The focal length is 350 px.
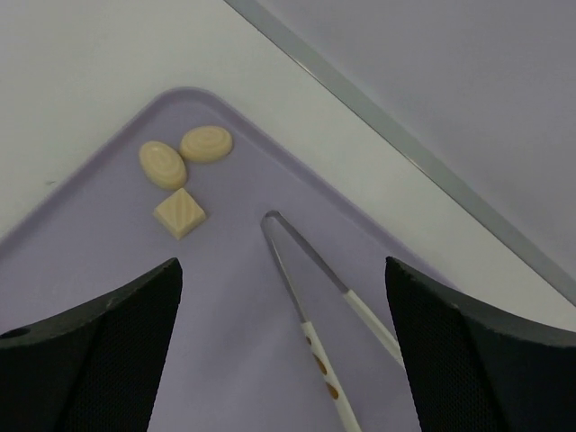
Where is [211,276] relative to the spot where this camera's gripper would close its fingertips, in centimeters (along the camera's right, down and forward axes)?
(-5.0, 2.1, 9.5)

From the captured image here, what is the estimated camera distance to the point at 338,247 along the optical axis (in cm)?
27.4

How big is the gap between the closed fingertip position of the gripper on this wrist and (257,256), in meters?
0.109

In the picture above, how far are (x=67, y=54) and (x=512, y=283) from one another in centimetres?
41.2

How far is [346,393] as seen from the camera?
249mm

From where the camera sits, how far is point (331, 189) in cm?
27.6

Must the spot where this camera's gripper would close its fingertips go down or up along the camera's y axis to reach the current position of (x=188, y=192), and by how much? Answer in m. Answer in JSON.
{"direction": "up", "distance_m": 0.038}

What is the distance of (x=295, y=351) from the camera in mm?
247

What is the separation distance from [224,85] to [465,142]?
0.690 feet

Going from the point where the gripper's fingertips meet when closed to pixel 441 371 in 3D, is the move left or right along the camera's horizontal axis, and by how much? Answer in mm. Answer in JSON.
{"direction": "right", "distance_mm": 45}

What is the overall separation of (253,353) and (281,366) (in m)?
0.022

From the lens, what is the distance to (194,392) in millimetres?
224

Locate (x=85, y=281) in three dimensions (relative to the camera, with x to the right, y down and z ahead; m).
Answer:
(-0.129, 0.041, 0.223)

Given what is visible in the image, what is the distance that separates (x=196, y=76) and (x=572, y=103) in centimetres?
26.7

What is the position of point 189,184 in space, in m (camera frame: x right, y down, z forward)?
(-0.071, -0.024, 0.256)

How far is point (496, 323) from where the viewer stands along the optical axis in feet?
0.266

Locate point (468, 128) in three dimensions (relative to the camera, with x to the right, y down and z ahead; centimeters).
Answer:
(15.0, -7.3, 28.9)

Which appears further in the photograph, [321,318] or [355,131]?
[355,131]

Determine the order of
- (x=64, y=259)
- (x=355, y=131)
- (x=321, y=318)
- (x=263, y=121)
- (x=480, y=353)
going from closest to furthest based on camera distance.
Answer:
1. (x=480, y=353)
2. (x=64, y=259)
3. (x=321, y=318)
4. (x=263, y=121)
5. (x=355, y=131)

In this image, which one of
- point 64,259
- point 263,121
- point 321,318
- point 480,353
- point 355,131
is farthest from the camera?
point 355,131

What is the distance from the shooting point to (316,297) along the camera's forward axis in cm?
26.0

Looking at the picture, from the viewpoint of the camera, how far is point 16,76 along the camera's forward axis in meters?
0.245

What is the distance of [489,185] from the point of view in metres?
0.319

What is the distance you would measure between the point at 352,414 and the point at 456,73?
0.849ft

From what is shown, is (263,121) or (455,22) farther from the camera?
(263,121)

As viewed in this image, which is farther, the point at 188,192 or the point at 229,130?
the point at 229,130

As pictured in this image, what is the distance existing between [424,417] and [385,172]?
8.94 inches
